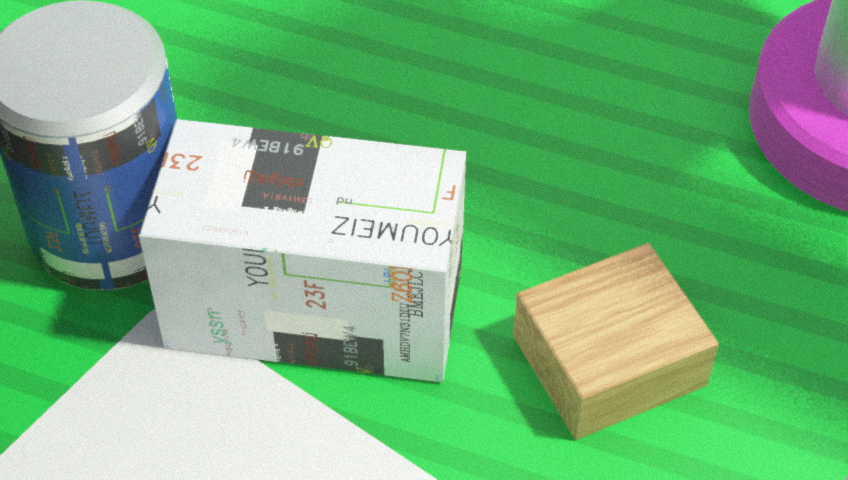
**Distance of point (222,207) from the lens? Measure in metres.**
It's 0.622 m away.

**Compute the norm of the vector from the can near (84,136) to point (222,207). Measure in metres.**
Around 0.059 m.

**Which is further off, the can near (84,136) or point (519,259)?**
Point (519,259) is further.

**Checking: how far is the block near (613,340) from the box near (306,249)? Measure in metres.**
~0.131 m

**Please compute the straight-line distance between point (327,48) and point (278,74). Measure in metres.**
Around 0.029 m.

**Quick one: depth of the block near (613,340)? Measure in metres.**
Approximately 0.643 m.

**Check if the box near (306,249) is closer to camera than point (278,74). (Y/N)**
Y.

